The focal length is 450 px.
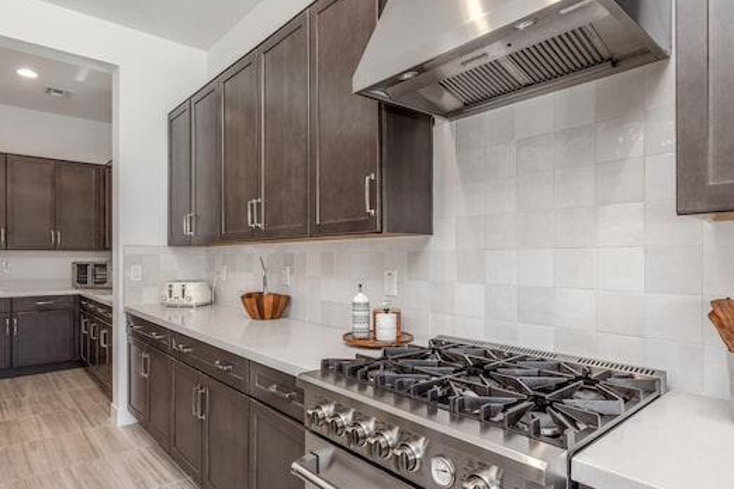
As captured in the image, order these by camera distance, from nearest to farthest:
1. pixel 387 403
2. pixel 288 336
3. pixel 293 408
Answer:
pixel 387 403, pixel 293 408, pixel 288 336

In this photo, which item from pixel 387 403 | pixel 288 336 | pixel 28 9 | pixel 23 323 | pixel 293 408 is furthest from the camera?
pixel 23 323

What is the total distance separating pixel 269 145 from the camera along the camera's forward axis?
2304 mm

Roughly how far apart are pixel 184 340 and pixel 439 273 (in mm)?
1377

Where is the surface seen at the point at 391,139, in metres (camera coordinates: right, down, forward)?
(0.09, -0.39, 1.71)

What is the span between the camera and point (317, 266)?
247 cm

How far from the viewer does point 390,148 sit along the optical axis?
1705 millimetres

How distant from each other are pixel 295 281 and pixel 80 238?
3.78 m

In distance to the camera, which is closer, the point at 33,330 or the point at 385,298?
the point at 385,298

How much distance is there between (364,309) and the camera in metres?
1.84

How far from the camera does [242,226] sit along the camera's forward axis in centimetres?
254

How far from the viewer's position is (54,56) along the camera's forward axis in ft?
10.2

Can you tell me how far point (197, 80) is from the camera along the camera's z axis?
3.71 m

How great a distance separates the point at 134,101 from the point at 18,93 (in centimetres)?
223

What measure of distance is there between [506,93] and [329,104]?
71 centimetres

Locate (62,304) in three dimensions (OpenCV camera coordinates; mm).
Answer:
(-3224, 634, 4621)

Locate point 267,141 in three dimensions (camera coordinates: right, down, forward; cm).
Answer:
(-51, -53, 232)

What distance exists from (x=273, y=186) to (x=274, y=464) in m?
1.29

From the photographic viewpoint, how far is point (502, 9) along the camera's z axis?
107 cm

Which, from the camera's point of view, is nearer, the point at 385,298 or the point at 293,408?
the point at 293,408

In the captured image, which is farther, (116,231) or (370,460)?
(116,231)

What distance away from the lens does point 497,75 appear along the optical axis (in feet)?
4.76

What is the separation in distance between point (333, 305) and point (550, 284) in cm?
115
